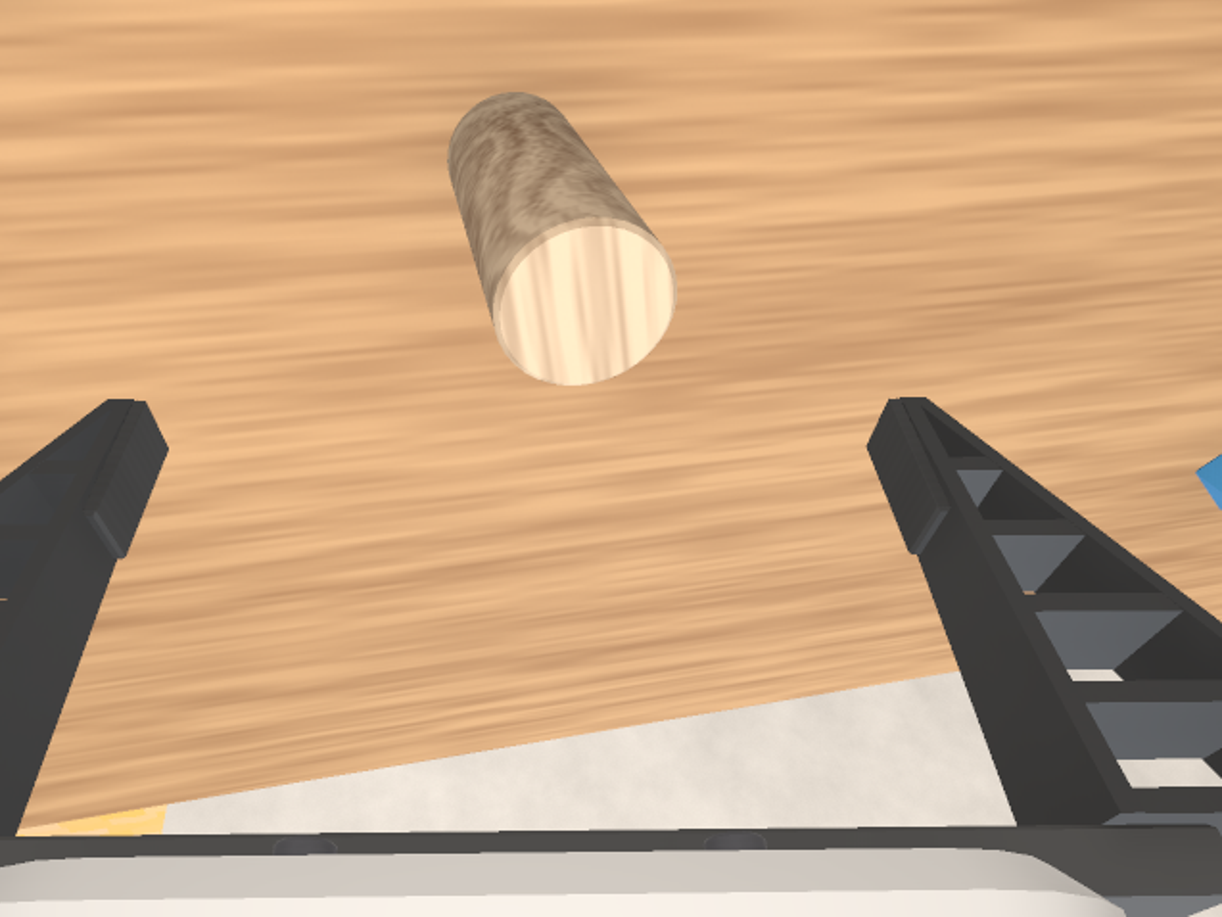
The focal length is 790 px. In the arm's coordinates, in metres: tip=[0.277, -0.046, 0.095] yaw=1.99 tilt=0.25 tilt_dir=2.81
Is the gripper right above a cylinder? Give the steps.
Cylinder: pixel (557, 244)
Going straight down, the gripper lands at: (457, 208)
Error right in the image ≈ 0.008 m
Error up in the image ≈ 0.023 m (measured in the arm's xy plane; from this camera angle, the point appears below the landing spot)
Image right, in the arm's axes = (cos(yaw), sin(yaw)) = (cos(1.99), sin(1.99)) = (-0.407, 0.913)
Image up, in the arm's axes = (-sin(yaw), cos(yaw)) = (-0.913, -0.407)
Move = error right × image right + error up × image up = 0.008 × (-0.407, 0.913) + 0.023 × (-0.913, -0.407) = (-0.024, -0.002) m
Goal = tip + move = (0.277, -0.046) + (-0.024, -0.002) = (0.253, -0.048) m
Length of the move = √((-0.024)² + (-0.002)²) = 0.024 m
Lined up (within 0.02 m)? 0.024 ≥ 0.02, so no
